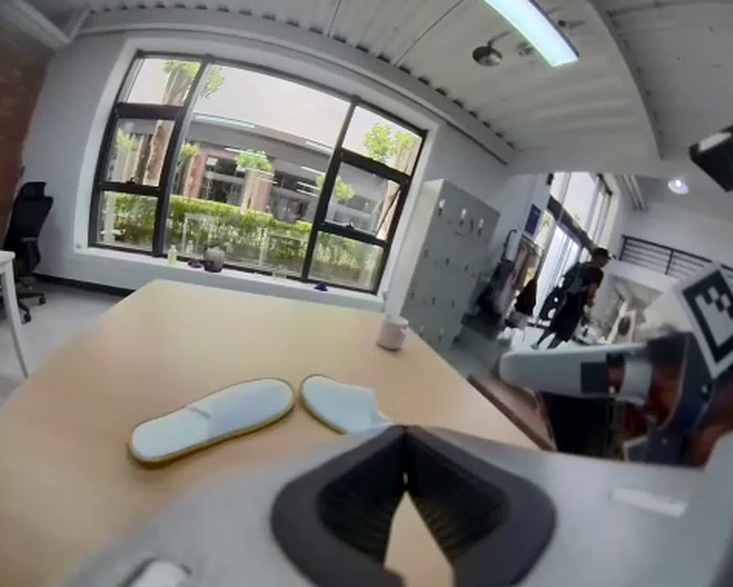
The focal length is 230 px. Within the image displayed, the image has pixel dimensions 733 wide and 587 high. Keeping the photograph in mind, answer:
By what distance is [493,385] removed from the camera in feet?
6.178

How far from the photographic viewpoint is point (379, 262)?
2.872m

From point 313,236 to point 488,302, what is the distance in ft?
7.860

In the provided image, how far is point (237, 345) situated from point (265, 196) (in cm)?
227.9

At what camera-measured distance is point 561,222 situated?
11.591ft

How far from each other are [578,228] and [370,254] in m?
4.661

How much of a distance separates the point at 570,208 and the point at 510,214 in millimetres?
2195

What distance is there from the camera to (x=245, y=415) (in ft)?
1.007

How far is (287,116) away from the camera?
2083mm

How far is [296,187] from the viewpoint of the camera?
7.773 feet

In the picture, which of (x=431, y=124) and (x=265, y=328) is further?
(x=431, y=124)

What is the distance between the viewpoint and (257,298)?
81.0cm

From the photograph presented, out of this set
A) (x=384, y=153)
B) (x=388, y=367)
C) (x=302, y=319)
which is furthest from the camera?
(x=384, y=153)

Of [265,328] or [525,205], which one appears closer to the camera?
[265,328]

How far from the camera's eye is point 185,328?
492 mm

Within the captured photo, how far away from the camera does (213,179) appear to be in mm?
2083

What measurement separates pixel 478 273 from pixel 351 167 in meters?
1.855

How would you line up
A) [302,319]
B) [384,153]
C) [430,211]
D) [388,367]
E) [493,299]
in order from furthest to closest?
1. [493,299]
2. [384,153]
3. [430,211]
4. [302,319]
5. [388,367]

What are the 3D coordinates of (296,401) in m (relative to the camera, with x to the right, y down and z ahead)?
(-0.129, 0.192, 0.386)

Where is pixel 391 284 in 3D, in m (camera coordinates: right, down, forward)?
(0.285, -0.107, 2.590)

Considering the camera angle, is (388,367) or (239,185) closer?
(388,367)

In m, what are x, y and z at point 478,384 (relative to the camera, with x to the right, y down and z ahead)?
(1.023, 0.837, 1.882)

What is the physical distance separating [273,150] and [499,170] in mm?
2742
